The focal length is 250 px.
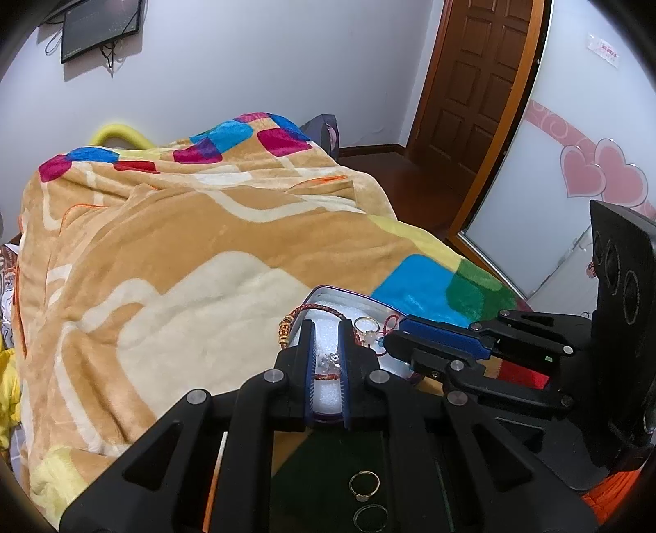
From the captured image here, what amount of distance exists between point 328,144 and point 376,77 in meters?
0.734

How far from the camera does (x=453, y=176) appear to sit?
1.653 metres

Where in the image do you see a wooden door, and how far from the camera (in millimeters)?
[471, 78], 1159 millimeters

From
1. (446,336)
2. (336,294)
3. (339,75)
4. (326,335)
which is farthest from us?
(339,75)

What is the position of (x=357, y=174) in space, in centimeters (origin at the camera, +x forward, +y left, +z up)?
(50.1, -6.0, 18.7)

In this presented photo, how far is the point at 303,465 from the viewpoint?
0.392ft

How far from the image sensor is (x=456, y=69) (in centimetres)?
120.9

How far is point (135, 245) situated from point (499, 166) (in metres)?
1.219

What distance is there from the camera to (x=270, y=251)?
0.797 feet

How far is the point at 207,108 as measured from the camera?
982 mm

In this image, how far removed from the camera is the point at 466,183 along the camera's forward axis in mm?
1577

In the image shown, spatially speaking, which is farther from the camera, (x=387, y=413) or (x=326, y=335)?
(x=326, y=335)

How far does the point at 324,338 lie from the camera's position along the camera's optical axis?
164 mm

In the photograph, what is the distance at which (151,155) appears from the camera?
47.0cm

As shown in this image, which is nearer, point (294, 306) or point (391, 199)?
point (294, 306)

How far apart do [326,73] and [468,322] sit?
5.071ft

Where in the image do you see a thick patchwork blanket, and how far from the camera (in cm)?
(184, 254), 20.8 cm

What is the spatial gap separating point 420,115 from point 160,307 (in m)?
2.124

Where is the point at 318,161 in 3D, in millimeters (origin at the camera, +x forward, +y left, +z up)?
(554, 23, 239)

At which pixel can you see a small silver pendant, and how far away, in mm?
(329, 360), 152 mm
